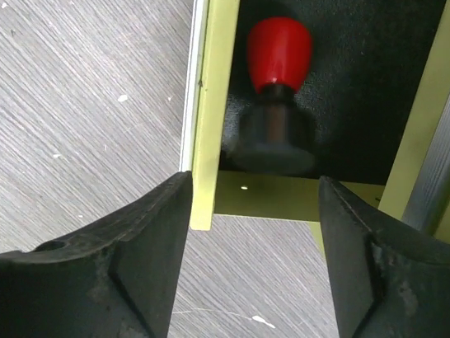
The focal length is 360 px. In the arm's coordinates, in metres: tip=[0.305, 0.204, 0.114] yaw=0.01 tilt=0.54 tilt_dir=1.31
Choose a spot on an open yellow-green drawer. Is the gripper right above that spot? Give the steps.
Open yellow-green drawer: pixel (209, 66)
Spot straight below the gripper: (233, 115)
Offset right in the picture ≈ -0.016 m
Offset up in the picture ≈ 0.044 m
Picture right, in the arm's axes = (cos(yaw), sin(yaw)) = (cos(0.01), sin(0.01)) = (1.000, 0.010)
Picture up, in the arm's axes = (-sin(yaw), cos(yaw)) = (-0.010, 1.000)
Move = offset right · picture right + offset up · picture up = -0.016 · (1.000, 0.010) + 0.044 · (-0.010, 1.000) = (-0.016, 0.044) m
New position = tip + move = (0.305, 0.204) + (-0.016, 0.044) = (0.289, 0.248) m
Distance to move = √((-0.016)² + 0.044²) = 0.047 m
Lined up (within 0.02 m)? 0.047 ≥ 0.02, so no
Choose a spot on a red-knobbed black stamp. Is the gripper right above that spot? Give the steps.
Red-knobbed black stamp: pixel (277, 82)
Spot straight below the gripper: (233, 115)
Offset right in the picture ≈ 0.018 m
Offset up in the picture ≈ 0.032 m
Picture right, in the arm's axes = (cos(yaw), sin(yaw)) = (cos(0.01), sin(0.01)) = (1.000, 0.010)
Picture up, in the arm's axes = (-sin(yaw), cos(yaw)) = (-0.010, 1.000)
Move = offset right · picture right + offset up · picture up = 0.018 · (1.000, 0.010) + 0.032 · (-0.010, 1.000) = (0.018, 0.032) m
New position = tip + move = (0.305, 0.204) + (0.018, 0.032) = (0.323, 0.236) m
Distance to move = √(0.018² + 0.032²) = 0.037 m
Lined up (within 0.02 m)? 0.037 ≥ 0.02, so no
